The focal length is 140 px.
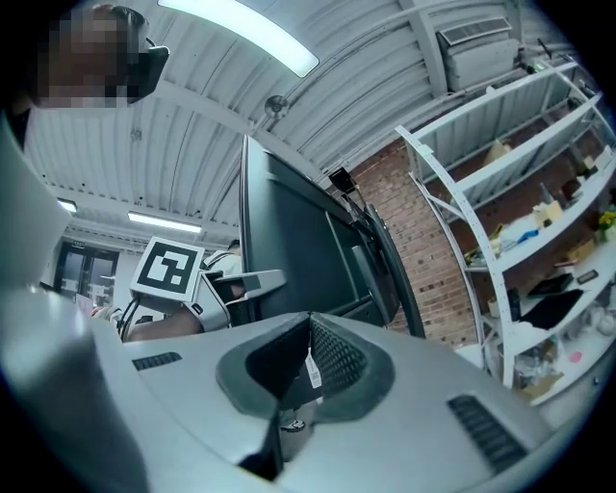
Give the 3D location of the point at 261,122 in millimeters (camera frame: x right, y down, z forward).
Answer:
(-444, -1108, 1080)

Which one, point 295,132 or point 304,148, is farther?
point 304,148

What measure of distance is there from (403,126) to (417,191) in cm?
81.8

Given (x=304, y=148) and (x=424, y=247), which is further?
(x=304, y=148)

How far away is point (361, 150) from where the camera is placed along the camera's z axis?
58.58 inches

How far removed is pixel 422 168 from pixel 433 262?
78.5 centimetres

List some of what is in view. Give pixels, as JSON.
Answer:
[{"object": "small white tag", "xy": [313, 373]}]

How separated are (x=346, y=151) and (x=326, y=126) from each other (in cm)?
49.5

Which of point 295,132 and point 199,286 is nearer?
point 199,286

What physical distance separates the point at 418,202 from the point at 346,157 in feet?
3.270

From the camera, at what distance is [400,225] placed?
123.8 cm

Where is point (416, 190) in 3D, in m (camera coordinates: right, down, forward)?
(1.020, -0.502, 1.161)

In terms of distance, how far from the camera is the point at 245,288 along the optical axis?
0.511 ft

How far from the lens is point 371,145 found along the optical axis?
4.685ft

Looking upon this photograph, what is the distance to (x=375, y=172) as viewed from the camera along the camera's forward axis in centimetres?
147.4

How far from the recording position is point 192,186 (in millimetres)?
1694

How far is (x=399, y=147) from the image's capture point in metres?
1.300

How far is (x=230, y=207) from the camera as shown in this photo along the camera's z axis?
2.369 m
